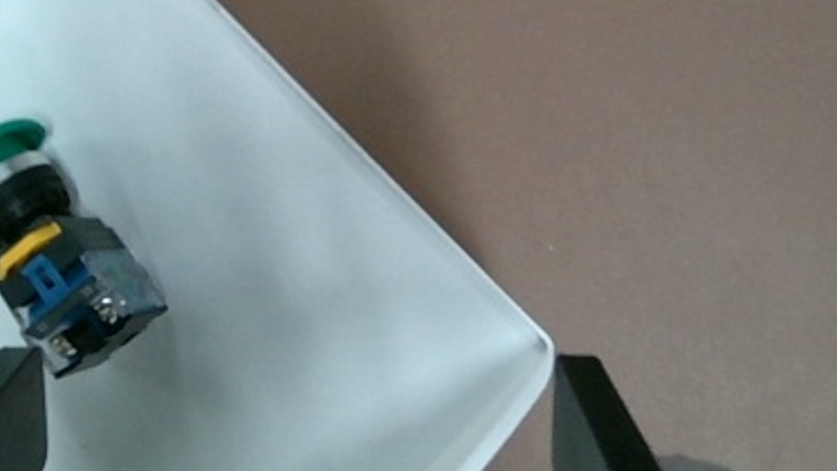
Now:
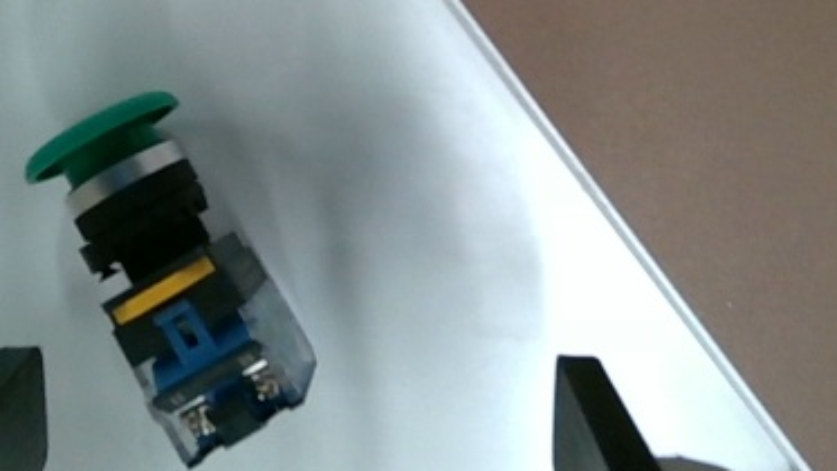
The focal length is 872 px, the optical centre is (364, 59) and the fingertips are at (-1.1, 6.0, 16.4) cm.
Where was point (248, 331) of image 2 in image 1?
[88, 271]
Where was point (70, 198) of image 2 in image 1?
out of view
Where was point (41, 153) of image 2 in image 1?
out of view
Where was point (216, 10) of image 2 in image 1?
[75, 62]
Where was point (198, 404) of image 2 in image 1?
[60, 331]
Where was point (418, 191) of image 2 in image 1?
[235, 171]
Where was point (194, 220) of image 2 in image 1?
[56, 205]
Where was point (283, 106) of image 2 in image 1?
[131, 124]
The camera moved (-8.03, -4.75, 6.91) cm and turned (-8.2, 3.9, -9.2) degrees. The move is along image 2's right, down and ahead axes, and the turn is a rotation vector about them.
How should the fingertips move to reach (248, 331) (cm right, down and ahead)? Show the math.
In image 1: (88, 271)
Lens distortion: small
Corrected for the turn = (88, 271) rotated by (8.2, -3.9, 9.2) degrees = (7, 95)
Shift in x = 7 - 248 = -241 px
Pixels from centre = 7 - 364 = -357 px
Depth = (focal length · move right - pixels from centre · move ahead) / shift = (872 · (-8.03) - (-357) · 6.91) / (-241) = (-7002.16 - (-2466.87)) / (-241) = -4535.29 / (-241) = 18.8 cm
Right of the camera = (x - centre x) · depth / focal length = (248 - 364) · 18.8 / 872 = -2.5 cm
Down from the camera = (y - centre y) · depth / focal length = (331 - 59) · 18.8 / 872 = 5.9 cm
Offset = (right, down, depth) - fingertips = (-2.5, 5.9, 18.8) - (-1.1, 6.0, 16.4) = (-1.4, -0.1, 2.4) cm
Would closing now pinch that exact spot? no
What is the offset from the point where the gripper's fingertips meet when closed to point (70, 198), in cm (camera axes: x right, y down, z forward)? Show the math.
In image 1: out of view, so can't triangulate
Depth ≈ 19.7 cm
Right of the camera = (x - centre x) · depth / focal length = (70 - 364) · 19.7 / 872 = -6.6 cm
Down from the camera = (y - centre y) · depth / focal length = (198 - 59) · 19.7 / 872 = 3.1 cm
Offset = (right, down, depth) - fingertips = (-6.6, 3.1, 19.7) - (-1.1, 6.0, 16.4) = (-5.5, -2.9, 3.3) cm
Would closing now pinch that exact spot? no
